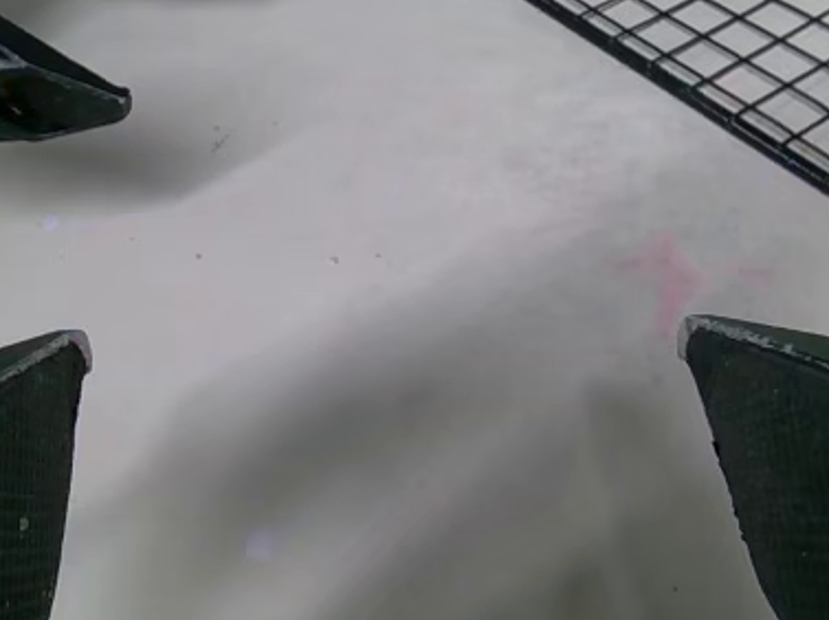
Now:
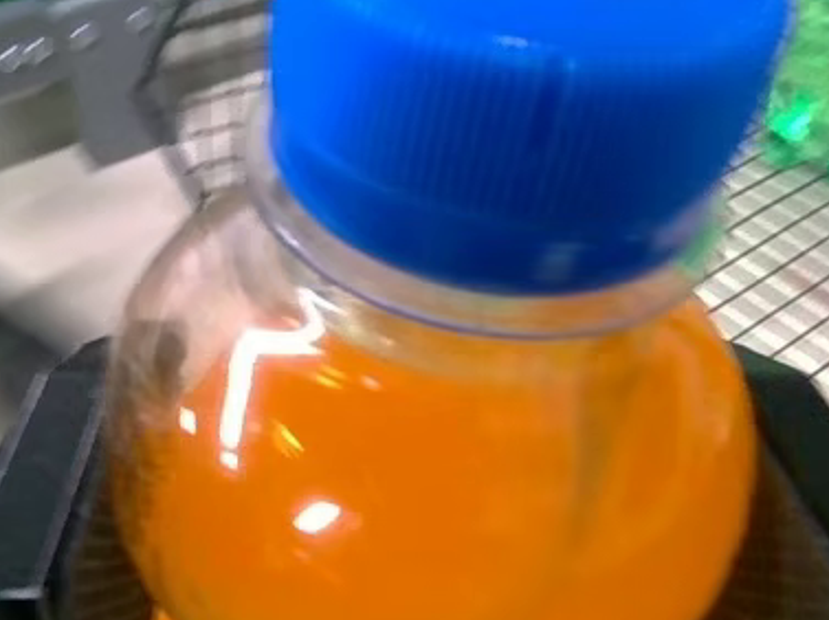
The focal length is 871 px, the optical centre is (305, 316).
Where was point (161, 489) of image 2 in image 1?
out of view
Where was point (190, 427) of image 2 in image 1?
out of view
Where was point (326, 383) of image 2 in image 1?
out of view
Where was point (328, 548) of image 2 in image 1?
out of view
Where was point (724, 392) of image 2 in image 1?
out of view
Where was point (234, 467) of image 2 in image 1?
out of view
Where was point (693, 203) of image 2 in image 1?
out of view
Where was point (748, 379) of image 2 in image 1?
out of view
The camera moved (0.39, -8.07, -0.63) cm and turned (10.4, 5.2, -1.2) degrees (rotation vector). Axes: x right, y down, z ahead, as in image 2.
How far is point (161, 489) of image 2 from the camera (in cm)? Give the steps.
Same point in image 1: out of view, so can't triangulate
Depth ≈ 6.6 cm
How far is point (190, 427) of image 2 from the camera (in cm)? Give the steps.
Same point in image 1: out of view, so can't triangulate
Depth ≈ 6.5 cm
